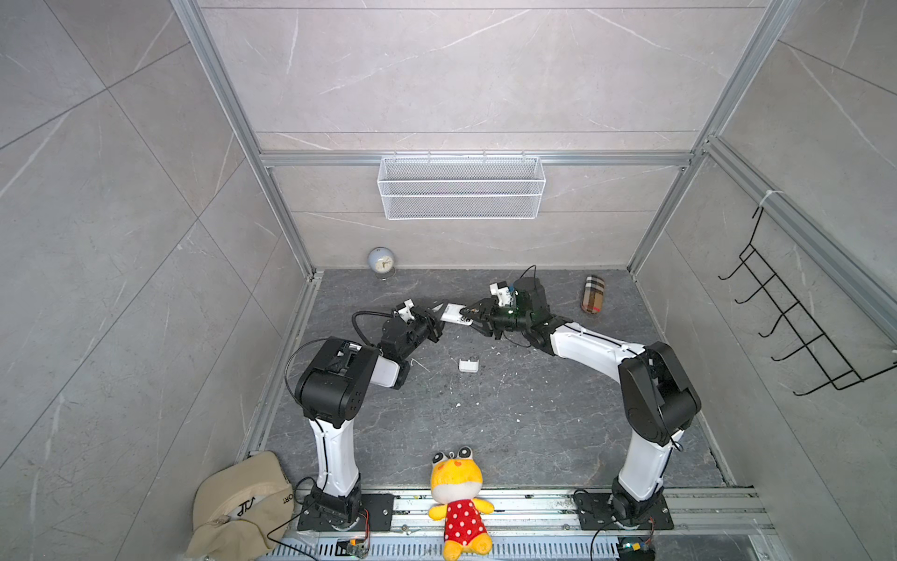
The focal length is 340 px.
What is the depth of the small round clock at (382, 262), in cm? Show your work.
Physical size ~ 12.0 cm
Edge pixels: (373, 248), (392, 277)
Apparent size = sqrt((392 - 373)**2 + (277 - 248)**2) = 35 px
Distance = focal length * physical size / apparent size = 340 * 12.0 / 35 = 116.6 cm
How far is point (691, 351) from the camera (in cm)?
99.5
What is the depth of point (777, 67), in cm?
73.3
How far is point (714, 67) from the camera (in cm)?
79.0
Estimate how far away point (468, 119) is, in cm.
86.7
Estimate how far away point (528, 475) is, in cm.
80.4
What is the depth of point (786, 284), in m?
0.703
